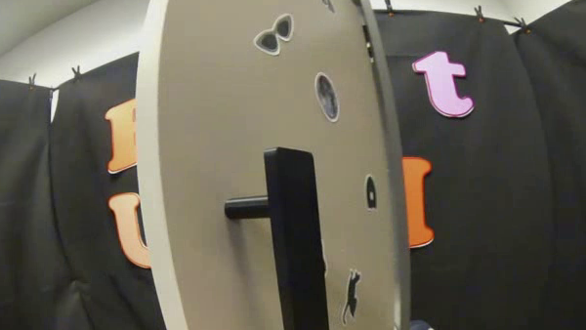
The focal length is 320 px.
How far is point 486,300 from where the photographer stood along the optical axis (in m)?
0.879

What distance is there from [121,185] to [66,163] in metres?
0.330

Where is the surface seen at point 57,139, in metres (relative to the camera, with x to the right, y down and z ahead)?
(-1.025, -0.214, 1.140)

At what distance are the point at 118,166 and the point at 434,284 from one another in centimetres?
124.6

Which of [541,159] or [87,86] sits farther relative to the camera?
[87,86]

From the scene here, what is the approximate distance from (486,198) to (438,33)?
2.466 feet

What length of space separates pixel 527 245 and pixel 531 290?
187 millimetres

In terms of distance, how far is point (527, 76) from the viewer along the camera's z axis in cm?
91.4

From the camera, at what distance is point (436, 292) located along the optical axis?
924 millimetres

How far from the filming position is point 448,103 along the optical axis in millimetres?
1026

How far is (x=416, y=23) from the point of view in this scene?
1.101 metres

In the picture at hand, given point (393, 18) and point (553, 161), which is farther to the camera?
point (393, 18)

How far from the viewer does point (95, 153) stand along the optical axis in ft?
3.703

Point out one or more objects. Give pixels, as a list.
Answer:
- cabinet door (245, 173)

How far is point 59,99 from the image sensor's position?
1194mm

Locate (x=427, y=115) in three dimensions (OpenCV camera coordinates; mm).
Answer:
(450, -216, 1030)

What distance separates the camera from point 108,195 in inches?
43.04
